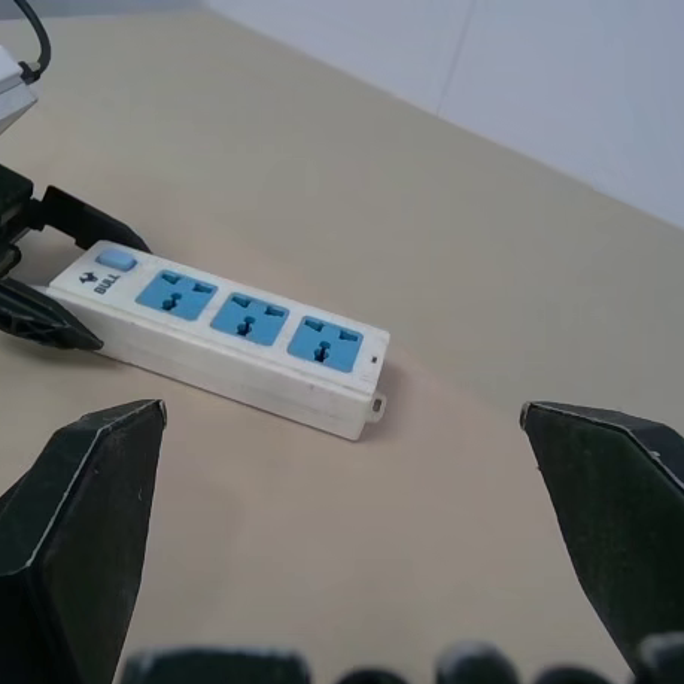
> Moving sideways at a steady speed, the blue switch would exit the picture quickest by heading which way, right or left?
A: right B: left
B
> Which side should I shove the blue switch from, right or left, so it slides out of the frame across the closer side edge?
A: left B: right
B
